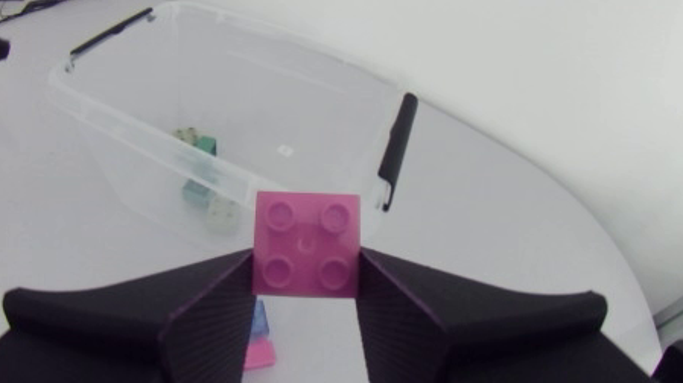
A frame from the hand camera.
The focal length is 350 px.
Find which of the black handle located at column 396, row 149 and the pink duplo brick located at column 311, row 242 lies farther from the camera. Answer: the black handle
